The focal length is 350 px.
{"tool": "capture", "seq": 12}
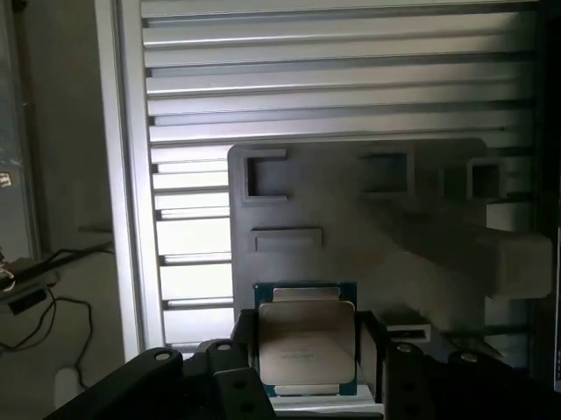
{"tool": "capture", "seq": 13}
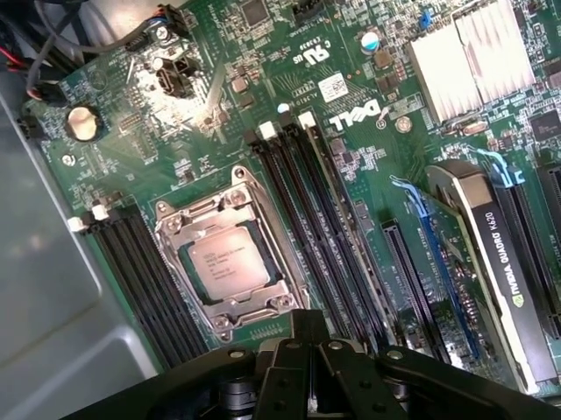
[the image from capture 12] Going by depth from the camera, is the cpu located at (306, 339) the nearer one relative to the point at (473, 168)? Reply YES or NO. YES
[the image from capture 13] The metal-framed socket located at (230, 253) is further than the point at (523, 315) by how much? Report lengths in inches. Approximately 3.4 inches
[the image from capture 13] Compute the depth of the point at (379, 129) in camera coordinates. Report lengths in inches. Approximately 7.3 inches
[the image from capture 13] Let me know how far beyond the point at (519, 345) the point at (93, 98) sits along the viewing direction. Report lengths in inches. Approximately 3.5 inches
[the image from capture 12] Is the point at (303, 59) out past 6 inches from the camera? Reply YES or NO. YES
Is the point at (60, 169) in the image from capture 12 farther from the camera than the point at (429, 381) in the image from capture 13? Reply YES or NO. YES
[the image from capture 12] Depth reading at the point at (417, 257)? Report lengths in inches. Approximately 11.3 inches
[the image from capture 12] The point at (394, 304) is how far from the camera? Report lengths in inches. Approximately 11.4 inches
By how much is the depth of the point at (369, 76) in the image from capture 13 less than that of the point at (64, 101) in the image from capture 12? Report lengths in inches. 35.5 inches
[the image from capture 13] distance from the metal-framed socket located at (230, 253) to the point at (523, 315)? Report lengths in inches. Approximately 5.8 inches
